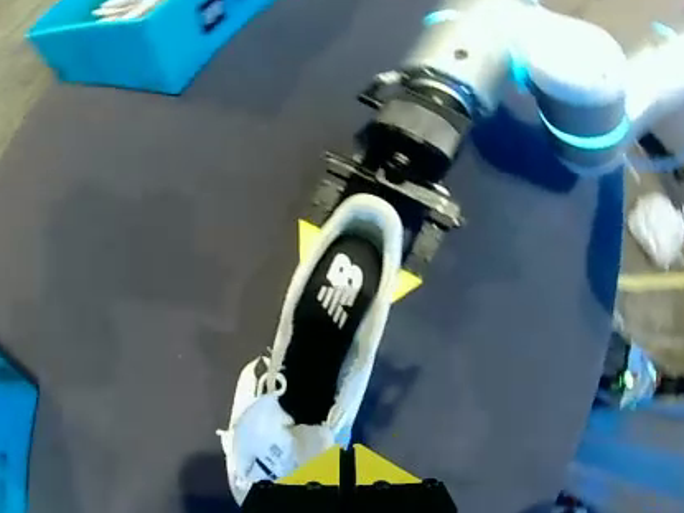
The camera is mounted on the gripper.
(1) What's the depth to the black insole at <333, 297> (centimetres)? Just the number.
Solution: 29.7
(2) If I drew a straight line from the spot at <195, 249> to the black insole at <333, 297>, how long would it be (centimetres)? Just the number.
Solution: 15.8
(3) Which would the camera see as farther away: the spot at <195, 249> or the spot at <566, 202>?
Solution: spot at <566, 202>
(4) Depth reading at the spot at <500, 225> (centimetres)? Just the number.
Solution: 37.5
